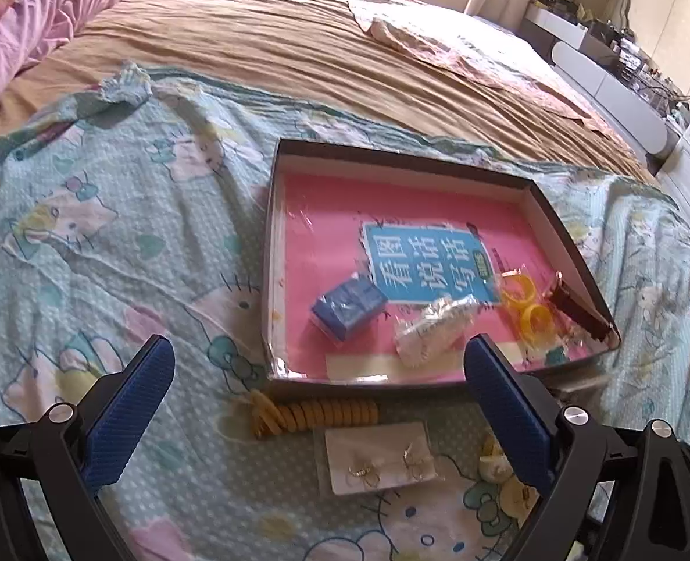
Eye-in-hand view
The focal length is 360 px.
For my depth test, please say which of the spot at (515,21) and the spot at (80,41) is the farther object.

The spot at (515,21)

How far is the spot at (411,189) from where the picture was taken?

About 14 in

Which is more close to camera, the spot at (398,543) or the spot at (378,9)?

The spot at (398,543)

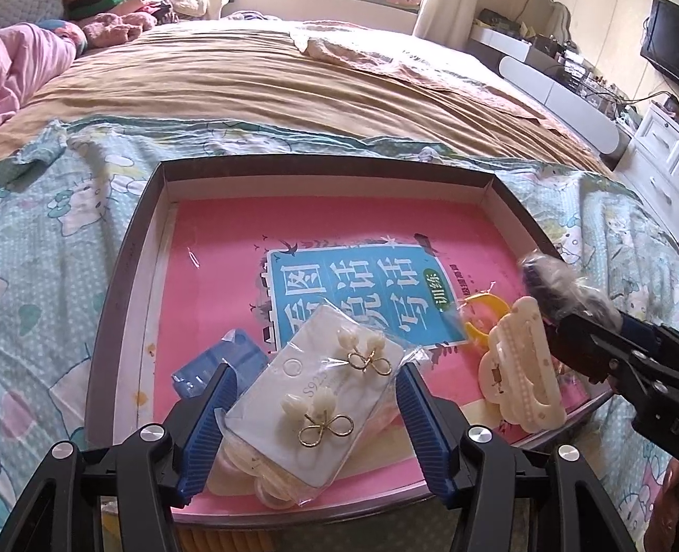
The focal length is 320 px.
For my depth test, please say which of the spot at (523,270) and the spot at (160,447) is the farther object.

The spot at (523,270)

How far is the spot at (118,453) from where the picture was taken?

About 2 in

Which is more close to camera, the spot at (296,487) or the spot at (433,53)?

The spot at (296,487)

